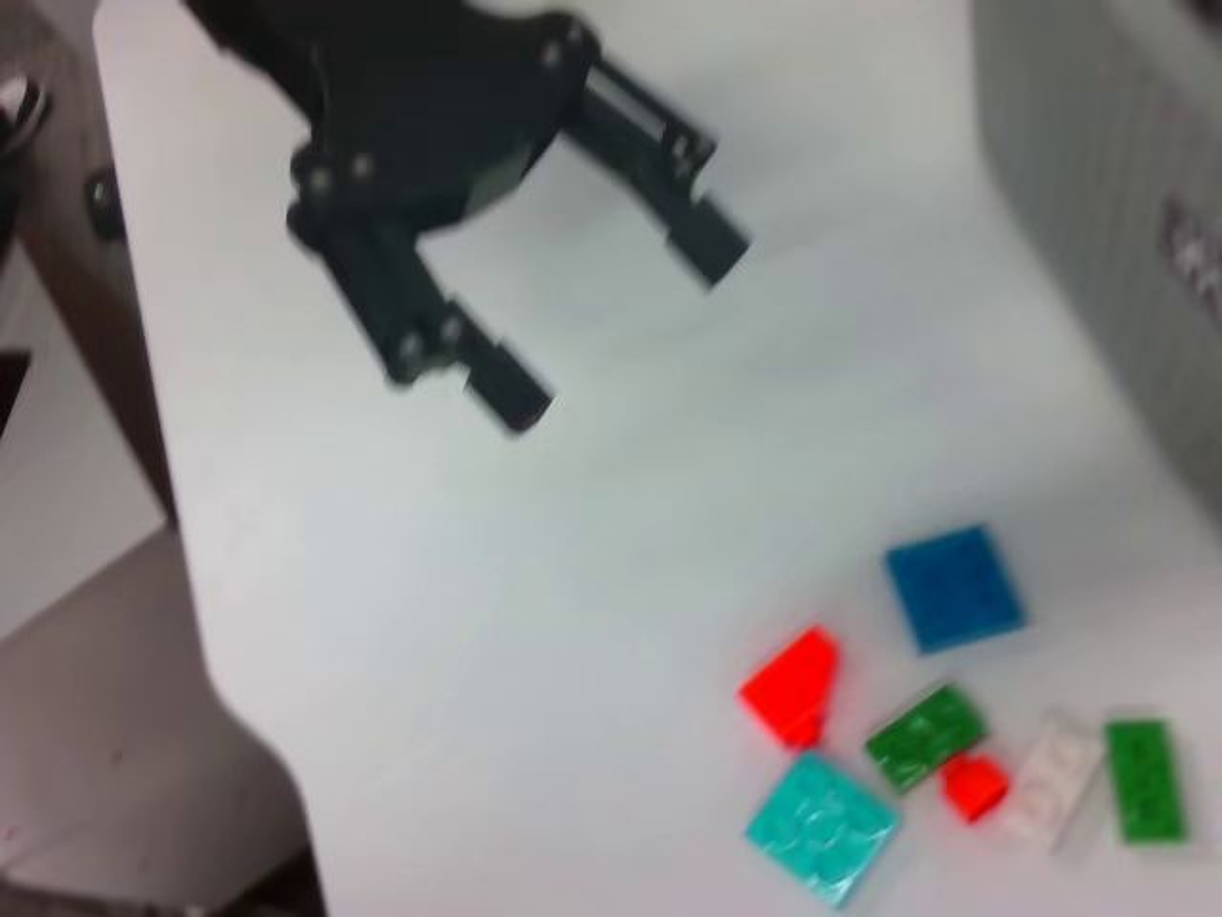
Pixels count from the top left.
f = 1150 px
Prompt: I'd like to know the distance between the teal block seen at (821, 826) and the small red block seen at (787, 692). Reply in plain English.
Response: A string stretched from the teal block seen at (821, 826) to the small red block seen at (787, 692) would measure 36 millimetres.

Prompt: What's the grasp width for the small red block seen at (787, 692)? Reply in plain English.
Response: In reality, the small red block seen at (787, 692) is 26 millimetres wide.

